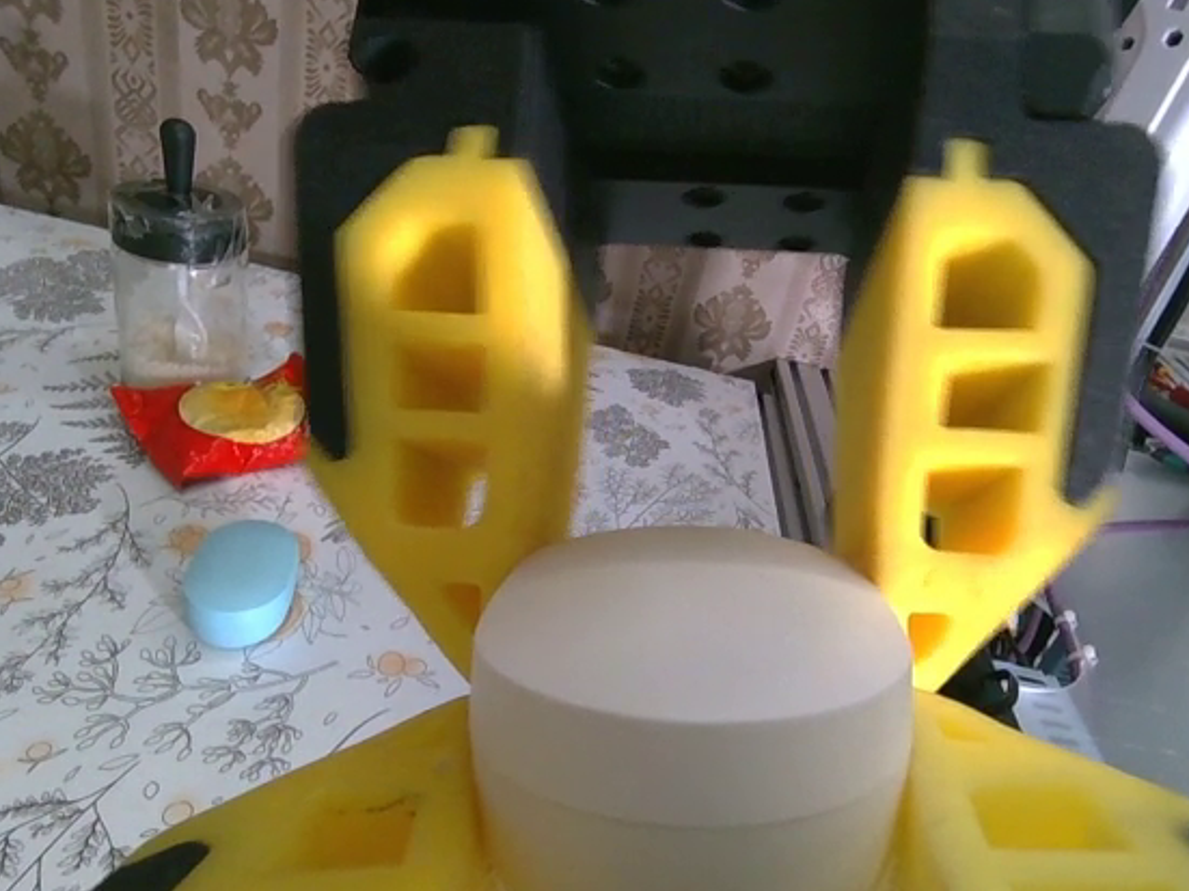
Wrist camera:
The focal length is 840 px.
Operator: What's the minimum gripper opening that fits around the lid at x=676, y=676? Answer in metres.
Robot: 0.036 m
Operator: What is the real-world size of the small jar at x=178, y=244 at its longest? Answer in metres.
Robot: Estimated 0.099 m.
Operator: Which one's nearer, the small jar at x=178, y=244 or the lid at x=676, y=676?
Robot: Should be the lid.
